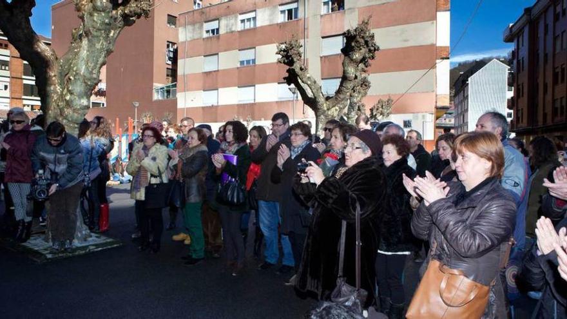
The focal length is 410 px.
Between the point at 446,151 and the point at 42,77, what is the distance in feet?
21.2

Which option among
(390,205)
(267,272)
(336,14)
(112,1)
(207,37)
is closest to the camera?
(390,205)

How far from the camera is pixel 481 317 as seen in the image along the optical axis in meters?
2.41

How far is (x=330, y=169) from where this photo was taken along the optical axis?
14.4 ft

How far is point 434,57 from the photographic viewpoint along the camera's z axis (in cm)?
2566

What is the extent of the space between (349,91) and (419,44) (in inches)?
593

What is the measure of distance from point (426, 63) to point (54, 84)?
76.8 ft

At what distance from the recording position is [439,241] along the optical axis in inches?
99.2

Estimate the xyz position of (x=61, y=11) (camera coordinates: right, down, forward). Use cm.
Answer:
(-2614, -1745, 4869)

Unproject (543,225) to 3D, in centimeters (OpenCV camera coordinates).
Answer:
(132, 33, 210)

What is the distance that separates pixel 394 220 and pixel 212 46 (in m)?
33.3

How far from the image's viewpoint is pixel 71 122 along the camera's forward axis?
666cm

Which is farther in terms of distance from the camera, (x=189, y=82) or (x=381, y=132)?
(x=189, y=82)

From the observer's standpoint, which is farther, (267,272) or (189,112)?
(189,112)

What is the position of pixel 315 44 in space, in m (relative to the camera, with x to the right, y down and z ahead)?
(2.27, -8.15, 29.38)

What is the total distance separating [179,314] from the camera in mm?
4184

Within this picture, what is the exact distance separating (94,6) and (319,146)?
164 inches

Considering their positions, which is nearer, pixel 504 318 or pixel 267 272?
pixel 504 318

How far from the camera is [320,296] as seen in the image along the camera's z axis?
3318mm

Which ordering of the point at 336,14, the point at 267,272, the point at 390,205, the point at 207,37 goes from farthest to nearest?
1. the point at 207,37
2. the point at 336,14
3. the point at 267,272
4. the point at 390,205

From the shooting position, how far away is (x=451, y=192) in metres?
2.86

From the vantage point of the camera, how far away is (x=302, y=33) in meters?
29.9

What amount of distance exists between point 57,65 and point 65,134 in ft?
4.75
